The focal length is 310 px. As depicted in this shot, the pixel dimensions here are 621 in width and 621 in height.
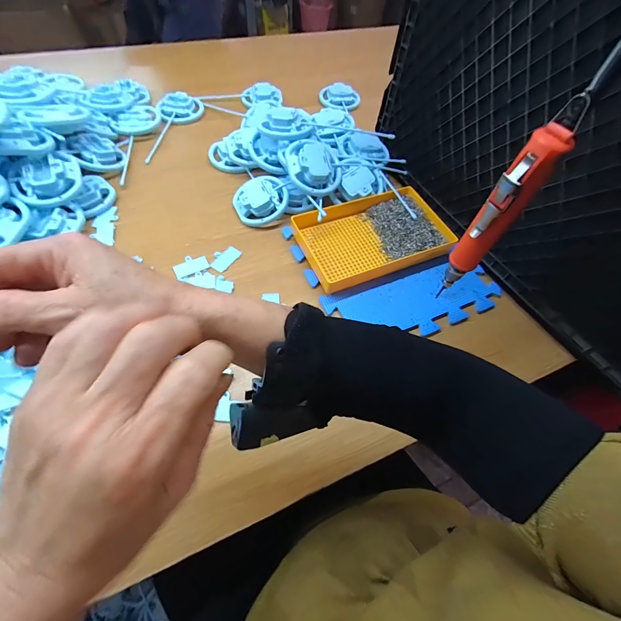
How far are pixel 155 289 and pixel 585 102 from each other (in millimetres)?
335

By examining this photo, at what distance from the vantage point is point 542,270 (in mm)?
448

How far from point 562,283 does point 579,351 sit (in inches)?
4.39

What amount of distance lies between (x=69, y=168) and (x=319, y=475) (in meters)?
0.609

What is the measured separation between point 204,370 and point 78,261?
104 millimetres

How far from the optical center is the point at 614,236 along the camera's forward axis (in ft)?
1.169

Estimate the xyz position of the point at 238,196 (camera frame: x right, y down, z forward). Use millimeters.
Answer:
(-131, -207, 565)

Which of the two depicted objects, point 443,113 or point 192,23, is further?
point 192,23

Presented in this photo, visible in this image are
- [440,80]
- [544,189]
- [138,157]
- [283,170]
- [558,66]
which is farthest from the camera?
[138,157]

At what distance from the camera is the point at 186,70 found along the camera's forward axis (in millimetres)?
1338

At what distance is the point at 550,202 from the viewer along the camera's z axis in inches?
16.18

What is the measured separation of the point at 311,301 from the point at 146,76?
1.483m

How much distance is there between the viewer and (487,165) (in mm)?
462

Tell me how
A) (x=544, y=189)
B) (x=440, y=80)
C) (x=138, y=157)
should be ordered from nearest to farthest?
(x=544, y=189), (x=440, y=80), (x=138, y=157)

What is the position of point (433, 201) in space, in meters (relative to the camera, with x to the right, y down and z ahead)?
(0.234, -0.206, 0.589)

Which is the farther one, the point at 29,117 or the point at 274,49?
the point at 274,49

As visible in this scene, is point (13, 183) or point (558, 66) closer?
point (558, 66)

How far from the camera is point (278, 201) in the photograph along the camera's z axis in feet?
1.818

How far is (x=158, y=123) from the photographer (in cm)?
69.3

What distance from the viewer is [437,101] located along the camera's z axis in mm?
503

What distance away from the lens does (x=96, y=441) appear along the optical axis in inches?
4.52

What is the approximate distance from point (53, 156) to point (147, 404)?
59.7cm

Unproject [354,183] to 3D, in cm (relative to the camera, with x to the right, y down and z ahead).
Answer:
(8.1, -23.3, 56.9)
